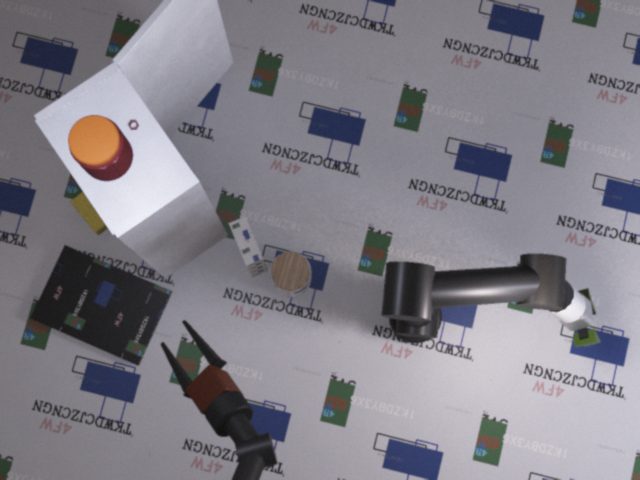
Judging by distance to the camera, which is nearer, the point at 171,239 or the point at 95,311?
the point at 171,239

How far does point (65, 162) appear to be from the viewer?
71.02 inches

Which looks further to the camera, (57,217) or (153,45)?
(57,217)

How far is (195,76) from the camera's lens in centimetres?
223.0

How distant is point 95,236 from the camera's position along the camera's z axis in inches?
92.06

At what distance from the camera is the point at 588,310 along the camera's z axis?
2.067m

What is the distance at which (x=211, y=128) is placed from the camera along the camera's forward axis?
2375 mm

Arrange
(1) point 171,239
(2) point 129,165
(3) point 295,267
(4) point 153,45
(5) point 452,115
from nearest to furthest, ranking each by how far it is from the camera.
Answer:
(2) point 129,165
(4) point 153,45
(1) point 171,239
(3) point 295,267
(5) point 452,115

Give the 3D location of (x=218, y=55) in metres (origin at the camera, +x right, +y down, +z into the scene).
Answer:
(-0.210, -0.382, 2.267)

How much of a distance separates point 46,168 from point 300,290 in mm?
620

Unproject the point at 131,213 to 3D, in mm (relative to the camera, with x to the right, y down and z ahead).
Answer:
(-308, -43, 1790)

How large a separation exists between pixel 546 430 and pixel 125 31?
1247mm

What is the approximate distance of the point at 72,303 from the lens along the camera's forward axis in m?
2.300

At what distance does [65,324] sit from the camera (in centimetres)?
229.3

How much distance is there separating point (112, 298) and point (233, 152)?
0.404m

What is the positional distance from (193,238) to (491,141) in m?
0.689

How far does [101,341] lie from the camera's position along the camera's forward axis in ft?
7.505

